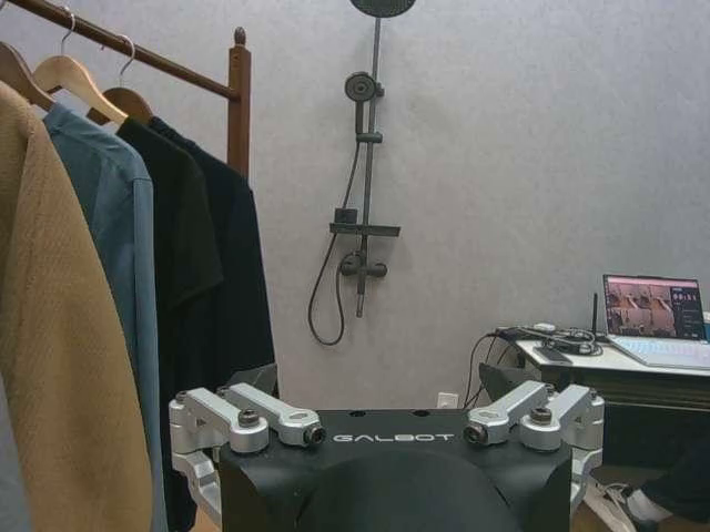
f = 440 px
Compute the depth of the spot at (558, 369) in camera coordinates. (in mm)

Around 1302 millimeters.

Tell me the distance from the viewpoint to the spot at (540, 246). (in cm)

178.7 centimeters, roughly.

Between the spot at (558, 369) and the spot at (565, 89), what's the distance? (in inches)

approx 44.3 inches

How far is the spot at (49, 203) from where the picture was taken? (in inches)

I'd estimate 16.3 inches.

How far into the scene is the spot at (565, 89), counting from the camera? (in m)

Somewhere near 1.722 meters.

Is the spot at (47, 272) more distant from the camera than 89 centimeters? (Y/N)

N

